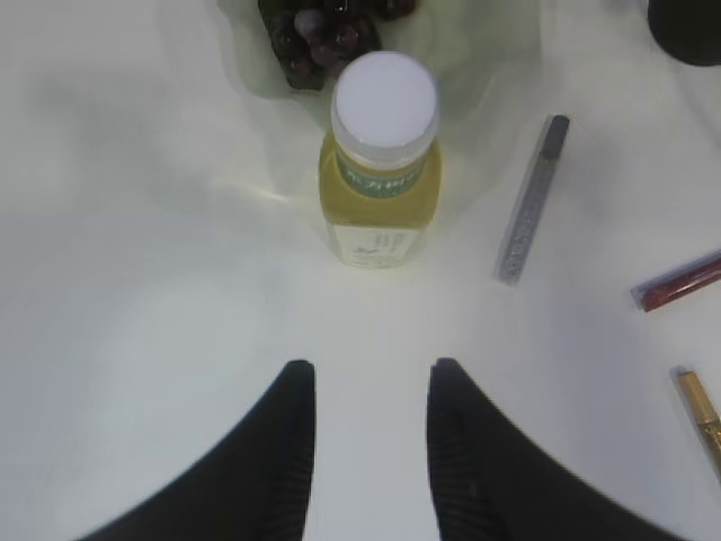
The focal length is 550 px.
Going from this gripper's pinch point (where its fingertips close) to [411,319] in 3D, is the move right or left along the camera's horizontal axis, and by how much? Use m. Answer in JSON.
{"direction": "right", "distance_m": 0.034}

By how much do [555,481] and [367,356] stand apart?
0.313 meters

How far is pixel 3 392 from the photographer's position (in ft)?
1.246

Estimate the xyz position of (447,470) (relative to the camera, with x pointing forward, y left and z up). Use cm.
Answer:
(9.8, -1.5, -3.8)

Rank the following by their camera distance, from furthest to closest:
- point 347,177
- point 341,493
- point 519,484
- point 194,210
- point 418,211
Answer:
point 194,210
point 341,493
point 418,211
point 347,177
point 519,484

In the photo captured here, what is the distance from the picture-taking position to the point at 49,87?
0.422 meters

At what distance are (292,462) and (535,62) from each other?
40.6 cm

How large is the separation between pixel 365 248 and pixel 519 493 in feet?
0.829

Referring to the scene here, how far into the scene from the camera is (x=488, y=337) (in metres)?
0.386

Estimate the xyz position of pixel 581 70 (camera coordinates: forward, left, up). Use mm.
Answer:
(424, -168, 138)

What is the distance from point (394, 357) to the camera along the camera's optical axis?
38.4cm

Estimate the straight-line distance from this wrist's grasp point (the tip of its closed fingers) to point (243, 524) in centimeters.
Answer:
5.9

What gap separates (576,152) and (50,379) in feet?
1.328

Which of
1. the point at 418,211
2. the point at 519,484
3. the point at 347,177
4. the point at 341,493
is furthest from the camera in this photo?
the point at 341,493

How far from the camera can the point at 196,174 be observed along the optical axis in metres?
0.409

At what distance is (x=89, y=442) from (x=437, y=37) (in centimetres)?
38.1

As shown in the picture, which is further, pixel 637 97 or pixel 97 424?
pixel 637 97

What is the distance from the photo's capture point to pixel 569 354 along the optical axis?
0.383 m

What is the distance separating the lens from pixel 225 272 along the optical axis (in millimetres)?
395

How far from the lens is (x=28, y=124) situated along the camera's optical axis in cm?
41.6

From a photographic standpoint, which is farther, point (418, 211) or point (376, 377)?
point (376, 377)

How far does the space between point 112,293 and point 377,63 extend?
27.9cm

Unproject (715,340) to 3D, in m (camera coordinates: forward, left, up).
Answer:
(0.384, -0.244, -0.061)

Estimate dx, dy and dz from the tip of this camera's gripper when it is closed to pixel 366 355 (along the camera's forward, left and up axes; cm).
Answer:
(26.4, -0.2, -4.0)

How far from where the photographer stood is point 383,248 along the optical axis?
31.9 centimetres

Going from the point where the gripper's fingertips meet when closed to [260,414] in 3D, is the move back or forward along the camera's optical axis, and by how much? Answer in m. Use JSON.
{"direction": "back", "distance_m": 0.027}
